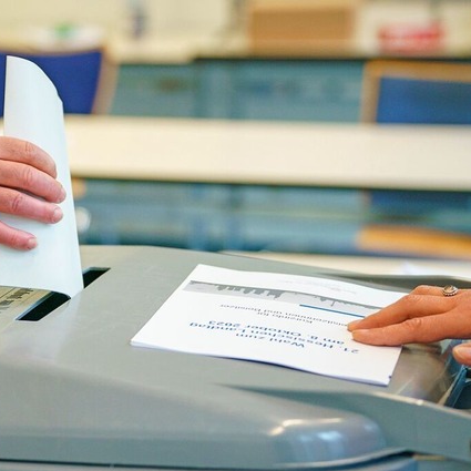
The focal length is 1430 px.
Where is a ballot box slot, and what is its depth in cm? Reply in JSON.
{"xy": [58, 297], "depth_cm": 129.0}
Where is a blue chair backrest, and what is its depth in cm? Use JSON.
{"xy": [52, 64], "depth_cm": 420.9}
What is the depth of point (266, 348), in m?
1.135
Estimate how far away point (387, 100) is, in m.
3.372
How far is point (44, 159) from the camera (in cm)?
121.8
